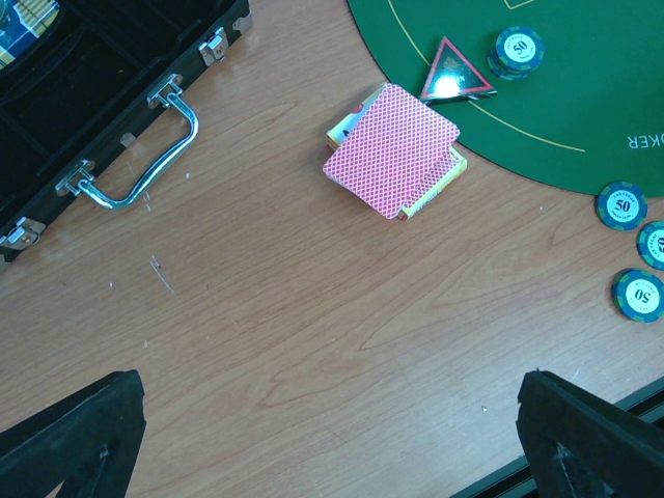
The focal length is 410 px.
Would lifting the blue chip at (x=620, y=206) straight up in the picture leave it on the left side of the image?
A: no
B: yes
A
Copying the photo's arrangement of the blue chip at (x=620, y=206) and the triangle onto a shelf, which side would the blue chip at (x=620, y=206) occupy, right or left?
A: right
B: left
A
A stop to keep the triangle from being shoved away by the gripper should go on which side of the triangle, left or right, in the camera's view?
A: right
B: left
A
